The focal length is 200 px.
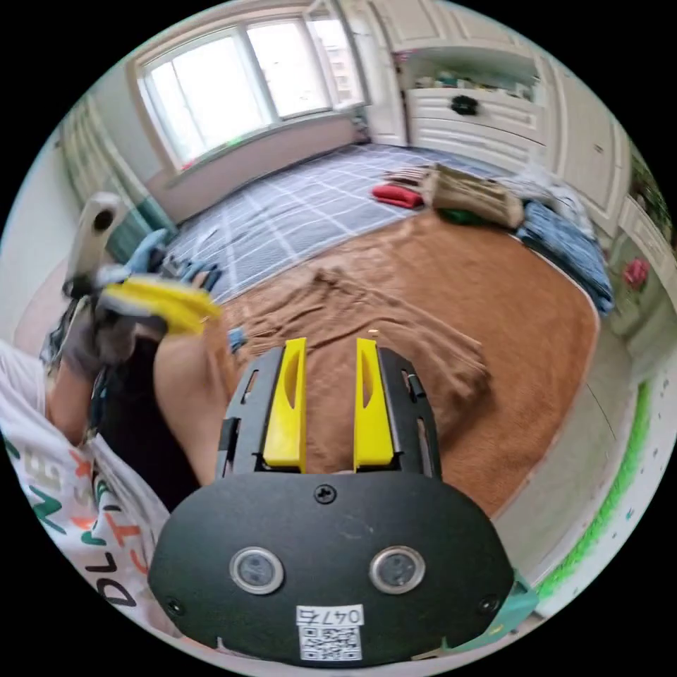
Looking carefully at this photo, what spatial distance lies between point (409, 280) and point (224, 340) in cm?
51.8

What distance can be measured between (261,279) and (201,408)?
435mm

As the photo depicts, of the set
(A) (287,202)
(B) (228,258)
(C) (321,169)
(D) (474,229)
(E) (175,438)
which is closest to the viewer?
(E) (175,438)

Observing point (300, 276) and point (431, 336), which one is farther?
point (300, 276)

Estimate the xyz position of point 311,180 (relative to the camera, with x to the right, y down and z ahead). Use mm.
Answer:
(-204, -1171, 1128)

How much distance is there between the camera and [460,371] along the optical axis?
31.0 centimetres

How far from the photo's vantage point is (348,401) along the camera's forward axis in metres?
0.319

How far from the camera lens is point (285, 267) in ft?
1.980

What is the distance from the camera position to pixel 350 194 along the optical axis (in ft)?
2.850

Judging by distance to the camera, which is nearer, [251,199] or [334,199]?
[334,199]

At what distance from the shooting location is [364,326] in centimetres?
41.0

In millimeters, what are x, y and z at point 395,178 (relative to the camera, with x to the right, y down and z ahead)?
(255, -760, 701)

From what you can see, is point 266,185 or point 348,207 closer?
point 348,207

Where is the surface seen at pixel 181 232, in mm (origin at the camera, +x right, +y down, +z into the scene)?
(-1414, -992, 1256)

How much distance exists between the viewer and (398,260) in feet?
1.730

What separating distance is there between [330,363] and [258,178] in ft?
7.263

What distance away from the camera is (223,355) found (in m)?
0.463

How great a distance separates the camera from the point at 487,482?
0.709ft

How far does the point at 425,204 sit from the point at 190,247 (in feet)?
4.444

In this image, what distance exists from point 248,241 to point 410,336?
81.3 cm

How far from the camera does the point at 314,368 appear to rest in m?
0.380

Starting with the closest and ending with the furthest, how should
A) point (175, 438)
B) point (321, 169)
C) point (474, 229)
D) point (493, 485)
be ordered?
point (493, 485), point (175, 438), point (474, 229), point (321, 169)

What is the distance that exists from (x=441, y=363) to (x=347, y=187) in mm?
1114
